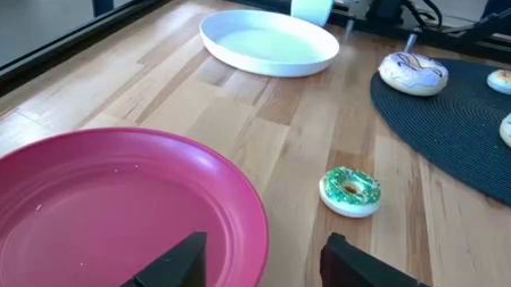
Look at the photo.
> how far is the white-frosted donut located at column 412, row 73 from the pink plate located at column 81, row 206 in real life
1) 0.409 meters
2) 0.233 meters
1
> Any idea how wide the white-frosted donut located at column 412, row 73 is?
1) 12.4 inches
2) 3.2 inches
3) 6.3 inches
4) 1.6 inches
2
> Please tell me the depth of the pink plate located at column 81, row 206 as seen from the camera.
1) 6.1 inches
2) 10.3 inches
2
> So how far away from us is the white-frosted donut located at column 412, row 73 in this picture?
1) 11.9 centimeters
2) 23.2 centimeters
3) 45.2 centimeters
3
